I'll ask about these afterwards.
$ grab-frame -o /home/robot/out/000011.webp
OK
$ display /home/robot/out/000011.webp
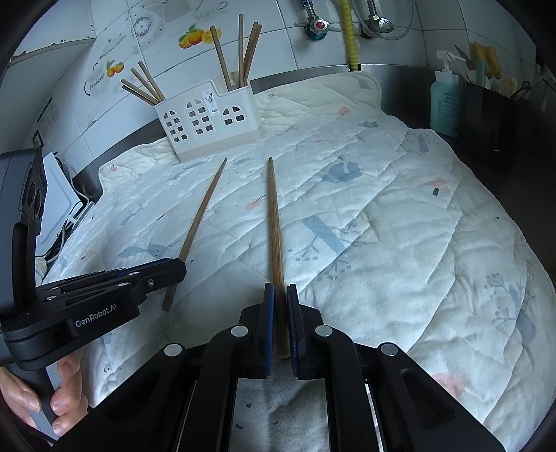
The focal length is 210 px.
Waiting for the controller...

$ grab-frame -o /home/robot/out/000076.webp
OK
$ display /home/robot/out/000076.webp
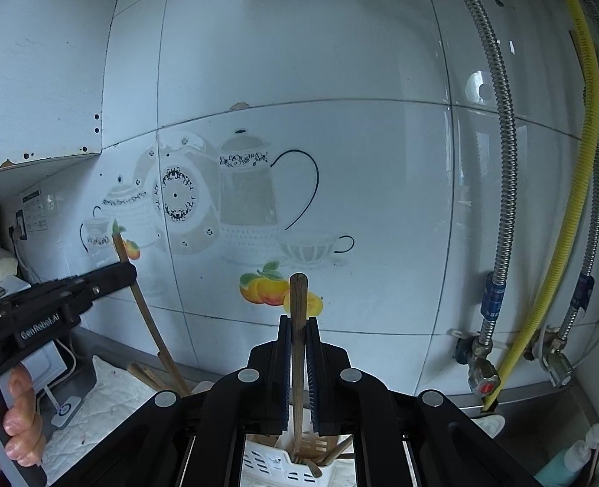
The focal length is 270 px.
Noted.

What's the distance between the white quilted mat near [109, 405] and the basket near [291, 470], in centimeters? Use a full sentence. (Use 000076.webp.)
The Euclidean distance from the white quilted mat near [109, 405] to the basket near [291, 470] measures 41.0cm.
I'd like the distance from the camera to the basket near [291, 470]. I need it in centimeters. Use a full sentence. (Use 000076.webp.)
The distance between the lens and the basket near [291, 470] is 23.3cm.
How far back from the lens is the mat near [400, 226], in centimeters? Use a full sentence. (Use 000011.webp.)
The range from the camera to the mat near [400, 226] is 14.0cm.
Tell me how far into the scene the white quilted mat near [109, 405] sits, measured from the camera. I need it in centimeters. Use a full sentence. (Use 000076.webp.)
Along the camera's viewing axis, the white quilted mat near [109, 405] is 36.8cm out.
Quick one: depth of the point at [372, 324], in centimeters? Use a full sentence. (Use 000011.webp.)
The point at [372, 324] sits 9.8cm from the camera.
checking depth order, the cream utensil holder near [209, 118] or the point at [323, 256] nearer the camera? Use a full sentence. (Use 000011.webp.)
Between the cream utensil holder near [209, 118] and the point at [323, 256], the one that comes first in depth is the point at [323, 256].
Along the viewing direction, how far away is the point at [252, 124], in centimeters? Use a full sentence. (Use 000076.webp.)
The distance from the camera to the point at [252, 124] is 25.4cm.
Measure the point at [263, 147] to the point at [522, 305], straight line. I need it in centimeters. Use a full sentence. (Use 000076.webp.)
In the real scene, the point at [263, 147] and the point at [522, 305] are separated by 35.2cm, point to point.
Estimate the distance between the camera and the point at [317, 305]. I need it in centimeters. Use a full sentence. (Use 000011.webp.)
The picture puts the point at [317, 305] at a depth of 11.8cm.
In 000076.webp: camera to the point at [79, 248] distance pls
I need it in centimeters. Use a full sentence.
The picture puts the point at [79, 248] at a depth of 37.6cm.
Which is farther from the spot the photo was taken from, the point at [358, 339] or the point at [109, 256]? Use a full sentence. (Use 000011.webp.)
Comparing how far the point at [358, 339] and the point at [109, 256] are from the camera, the farther is the point at [109, 256].
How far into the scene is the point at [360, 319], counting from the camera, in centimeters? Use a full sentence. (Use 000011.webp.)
The point at [360, 319] lies at roughly 10.3cm from the camera.
